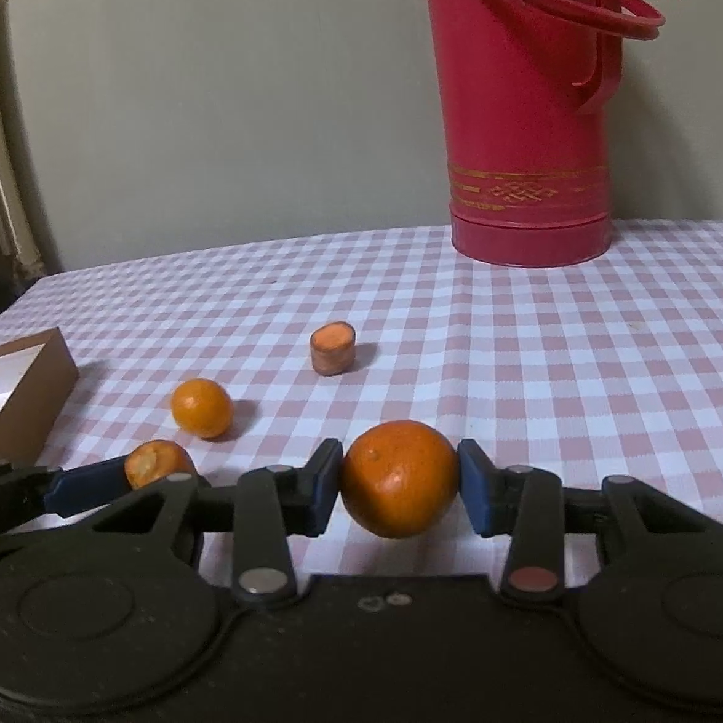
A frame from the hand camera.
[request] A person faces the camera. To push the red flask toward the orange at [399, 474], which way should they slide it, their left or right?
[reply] Right
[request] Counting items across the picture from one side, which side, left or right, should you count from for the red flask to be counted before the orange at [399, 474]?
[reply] Right
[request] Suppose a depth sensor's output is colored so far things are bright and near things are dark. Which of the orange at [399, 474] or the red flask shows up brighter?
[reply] The red flask
